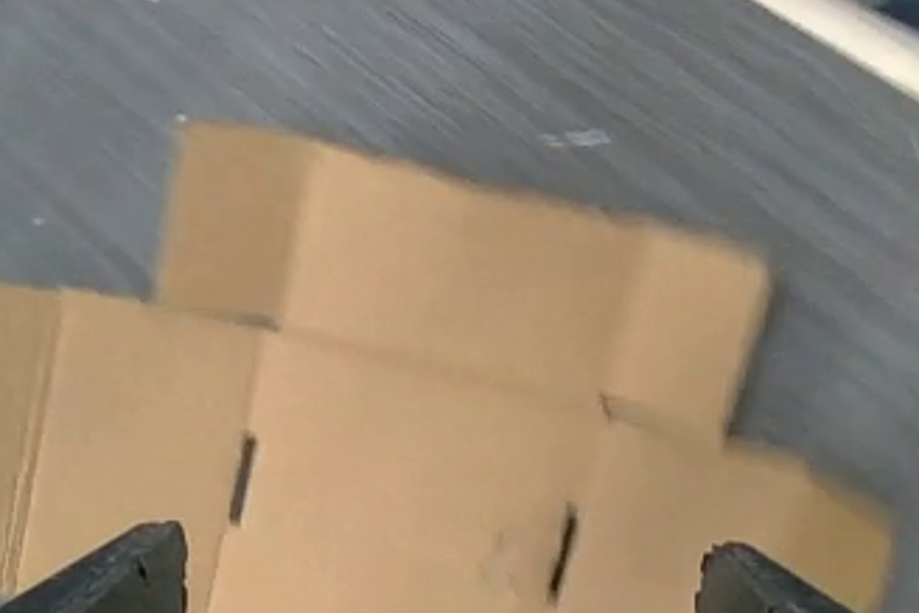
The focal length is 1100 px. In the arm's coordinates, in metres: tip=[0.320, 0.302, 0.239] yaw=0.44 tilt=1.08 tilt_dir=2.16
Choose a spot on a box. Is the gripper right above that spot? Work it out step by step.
Box: at (427, 407)
Spot straight below the gripper: (633, 598)
Gap right in the image ≈ -0.061 m
Gap up in the image ≈ 0.060 m
Image right, in the arm's axes = (cos(yaw), sin(yaw)) = (cos(0.44), sin(0.44)) = (0.905, 0.426)
Image up, in the arm's axes = (-sin(yaw), cos(yaw)) = (-0.426, 0.905)
Move = gap right × image right + gap up × image up = -0.061 × (0.905, 0.426) + 0.060 × (-0.426, 0.905) = (-0.081, 0.028) m
Target = tip + move = (0.320, 0.302) + (-0.081, 0.028) = (0.239, 0.330) m
Length of the move = √((-0.081)² + 0.028²) = 0.086 m
Lined up (within 0.02 m)? 0.086 ≥ 0.02, so no
